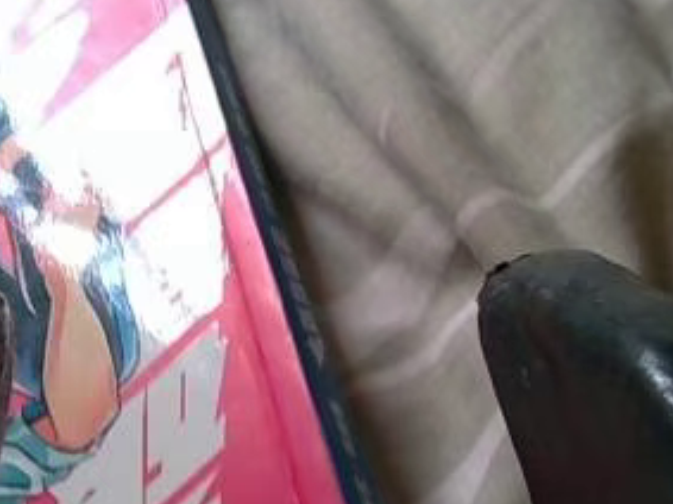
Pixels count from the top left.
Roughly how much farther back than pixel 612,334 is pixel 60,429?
~6.6 cm

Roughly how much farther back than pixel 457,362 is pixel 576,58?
~2.4 cm

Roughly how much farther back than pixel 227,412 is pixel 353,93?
~4.0 cm

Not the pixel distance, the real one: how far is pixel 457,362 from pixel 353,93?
~6.0 cm

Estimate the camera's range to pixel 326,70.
~17.8 cm

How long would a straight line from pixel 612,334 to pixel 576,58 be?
~8.9 cm

